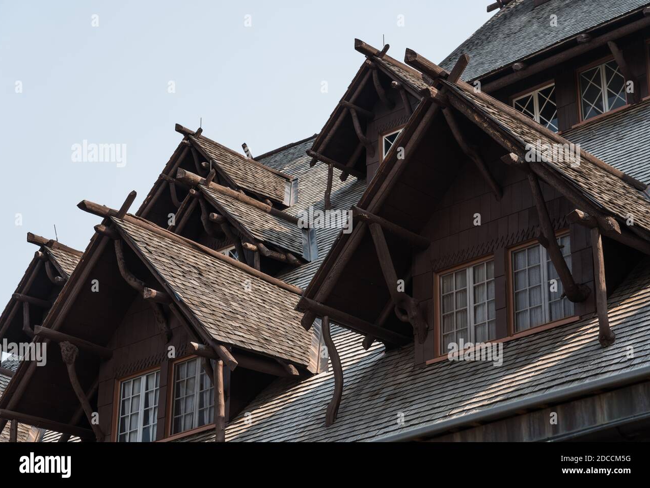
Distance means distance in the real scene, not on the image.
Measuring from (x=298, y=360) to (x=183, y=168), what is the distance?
8.23 metres

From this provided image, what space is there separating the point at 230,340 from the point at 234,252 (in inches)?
221

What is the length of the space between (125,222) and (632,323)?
7.78 metres

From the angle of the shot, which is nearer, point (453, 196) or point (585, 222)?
point (585, 222)

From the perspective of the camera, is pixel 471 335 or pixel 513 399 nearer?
pixel 513 399

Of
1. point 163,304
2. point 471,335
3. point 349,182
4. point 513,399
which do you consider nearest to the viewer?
point 513,399

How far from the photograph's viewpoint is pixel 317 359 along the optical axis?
16.2 meters

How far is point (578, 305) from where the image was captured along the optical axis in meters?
12.9

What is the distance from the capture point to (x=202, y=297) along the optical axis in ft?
51.6

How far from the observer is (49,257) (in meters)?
22.2

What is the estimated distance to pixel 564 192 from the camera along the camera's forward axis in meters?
12.7

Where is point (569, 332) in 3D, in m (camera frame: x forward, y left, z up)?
(12.61, -2.62, -0.94)

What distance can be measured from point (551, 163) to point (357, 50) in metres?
7.88

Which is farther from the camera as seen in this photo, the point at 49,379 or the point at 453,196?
the point at 49,379

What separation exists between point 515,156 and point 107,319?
7.45 metres

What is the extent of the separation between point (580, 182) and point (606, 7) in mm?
7147

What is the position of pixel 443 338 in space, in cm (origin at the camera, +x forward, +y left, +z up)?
(1413, -143, -113)

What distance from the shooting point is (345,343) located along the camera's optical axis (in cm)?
1608

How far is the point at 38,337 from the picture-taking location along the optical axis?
17.3 metres

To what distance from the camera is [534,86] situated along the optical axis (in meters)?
18.7

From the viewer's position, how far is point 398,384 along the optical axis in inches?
551

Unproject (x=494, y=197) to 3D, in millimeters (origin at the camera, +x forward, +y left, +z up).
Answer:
(14445, -2085, 575)

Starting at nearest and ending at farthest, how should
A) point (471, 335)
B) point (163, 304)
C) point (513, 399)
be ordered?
point (513, 399), point (471, 335), point (163, 304)
